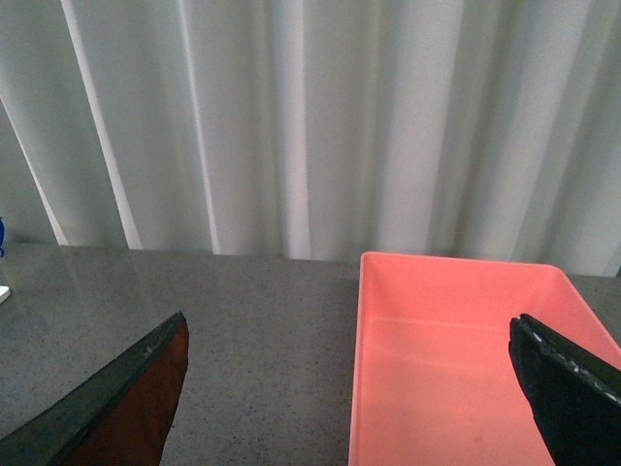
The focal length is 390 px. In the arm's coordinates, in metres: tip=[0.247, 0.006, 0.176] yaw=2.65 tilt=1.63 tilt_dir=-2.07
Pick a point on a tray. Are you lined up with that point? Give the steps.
Tray: at (439, 397)
Where the gripper would land if lowered straight down: below the image
Offset right in the image ≈ 0.125 m
Offset up in the image ≈ 0.219 m
Image right, in the arm's axes = (cos(yaw), sin(yaw)) = (cos(2.65), sin(2.65)) = (-0.882, 0.472)
Image up, in the arm's axes = (-sin(yaw), cos(yaw)) = (-0.472, -0.882)
Move = offset right × image right + offset up × image up = 0.125 × (-0.882, 0.472) + 0.219 × (-0.472, -0.882) = (-0.214, -0.134) m
New position = tip + move = (0.247, 0.006) + (-0.214, -0.134) = (0.033, -0.128) m
Distance to move = √((-0.214)² + (-0.134)²) = 0.252 m
Lined up (within 0.02 m)? 0.252 ≥ 0.02, so no
